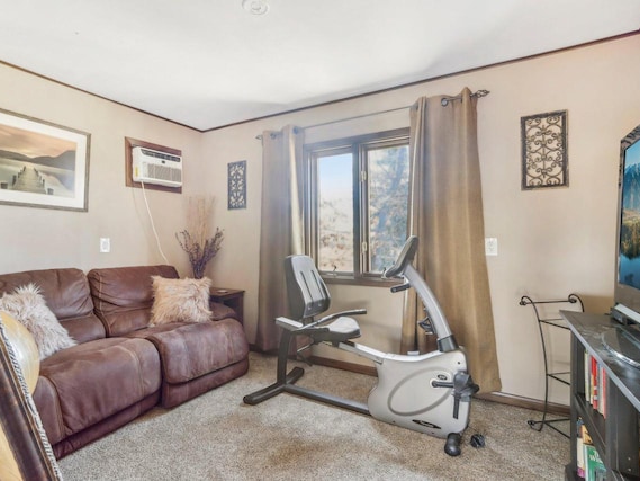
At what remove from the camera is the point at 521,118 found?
239cm

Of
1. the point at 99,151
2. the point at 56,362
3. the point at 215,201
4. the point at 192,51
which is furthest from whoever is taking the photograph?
the point at 215,201

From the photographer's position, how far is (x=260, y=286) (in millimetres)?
3286

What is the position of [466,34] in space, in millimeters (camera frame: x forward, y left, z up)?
(2126, -915, 1290)

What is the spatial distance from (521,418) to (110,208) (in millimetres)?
3625

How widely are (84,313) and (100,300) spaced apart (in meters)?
0.16

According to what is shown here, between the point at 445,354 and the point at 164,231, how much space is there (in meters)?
2.90

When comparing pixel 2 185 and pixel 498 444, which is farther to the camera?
pixel 2 185

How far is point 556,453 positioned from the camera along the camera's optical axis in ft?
6.15

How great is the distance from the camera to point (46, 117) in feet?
8.54

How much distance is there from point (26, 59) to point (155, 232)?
1642mm

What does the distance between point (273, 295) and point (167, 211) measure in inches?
57.1

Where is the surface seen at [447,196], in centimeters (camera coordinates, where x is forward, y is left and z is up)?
(252, -94, 33)

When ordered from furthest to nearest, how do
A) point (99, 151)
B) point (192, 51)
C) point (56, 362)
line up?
point (99, 151) > point (192, 51) > point (56, 362)

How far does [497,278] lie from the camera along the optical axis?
8.08ft

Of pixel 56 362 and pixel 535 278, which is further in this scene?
pixel 535 278

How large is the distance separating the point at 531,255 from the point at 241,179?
2.75 meters

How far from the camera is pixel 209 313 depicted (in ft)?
9.35

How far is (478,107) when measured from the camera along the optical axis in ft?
8.31

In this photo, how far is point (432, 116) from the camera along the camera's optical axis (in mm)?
2588

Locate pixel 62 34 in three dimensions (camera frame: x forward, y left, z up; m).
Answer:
(2.06, 1.59, 1.27)

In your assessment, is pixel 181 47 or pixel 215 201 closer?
pixel 181 47

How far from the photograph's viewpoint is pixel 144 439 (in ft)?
6.44
